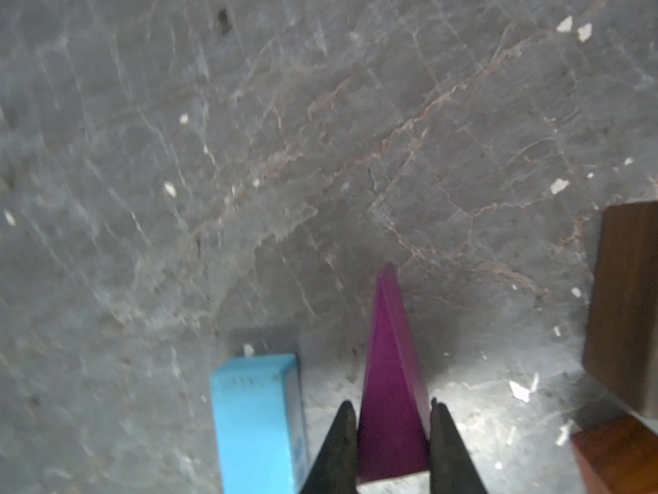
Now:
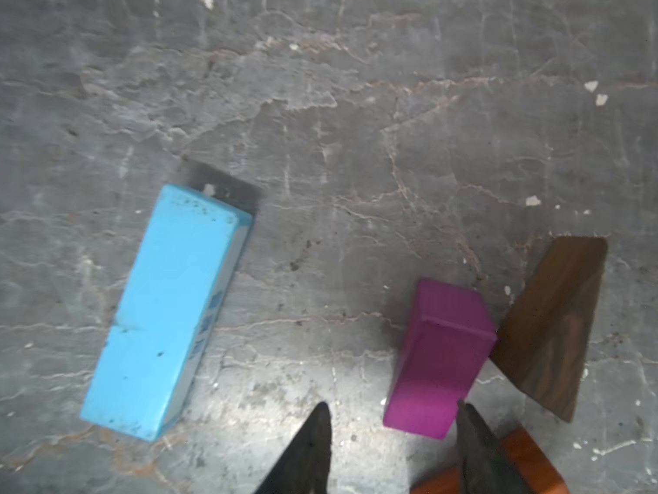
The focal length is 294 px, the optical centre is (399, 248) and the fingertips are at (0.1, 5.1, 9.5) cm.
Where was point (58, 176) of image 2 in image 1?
[134, 402]
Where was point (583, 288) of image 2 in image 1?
out of view
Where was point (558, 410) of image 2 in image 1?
out of view
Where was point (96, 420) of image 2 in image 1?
out of view
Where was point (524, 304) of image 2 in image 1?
[603, 302]
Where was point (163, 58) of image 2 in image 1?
[160, 260]
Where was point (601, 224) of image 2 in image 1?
[653, 163]
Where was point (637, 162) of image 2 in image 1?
out of view
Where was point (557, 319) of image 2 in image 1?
[655, 320]
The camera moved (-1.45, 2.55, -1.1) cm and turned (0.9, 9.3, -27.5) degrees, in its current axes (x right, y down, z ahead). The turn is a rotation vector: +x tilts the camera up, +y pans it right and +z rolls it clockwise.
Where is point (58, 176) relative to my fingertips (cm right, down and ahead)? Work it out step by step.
In image 1: (134, 402)
Lens distortion: small
Without the rotation = (134, 402) rotated by (-0.9, -9.3, 27.5) degrees = (-26, 257)
Shift in x = -26 - 58 = -84 px
Pixels from centre = -26 - 399 = -425 px
Depth = (focal length × move right - pixels from centre × move ahead) / shift = (294 × (-1.45) - (-425) × (-1.1)) / (-84) = (-426.3 - 467.5) / (-84) = -893.8 / (-84) = 10.6 cm
Right of the camera ≈ -12.3 cm
Down from the camera ≈ -2.4 cm
From the fingertips = (right, down, depth) - fingertips = (-12.3, -2.4, 10.6) - (0.1, 5.1, 9.5) = (-12.4, -7.5, 1.1) cm
Between the fingers? no
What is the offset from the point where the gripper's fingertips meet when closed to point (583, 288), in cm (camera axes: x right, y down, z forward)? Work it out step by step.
In image 1: out of view, so can't triangulate
Depth by eye ≈ 10.4 cm
Right of the camera = (x - centre x) × depth / focal length = (583 - 399) × 10.4 / 294 = 6.5 cm
Down from the camera = (y - centre y) × depth / focal length = (288 - 248) × 10.4 / 294 = 1.4 cm
From the fingertips = (right, down, depth) - fingertips = (6.5, 1.4, 10.4) - (0.1, 5.1, 9.5) = (6.4, -3.7, 0.9) cm
Between the fingers? no
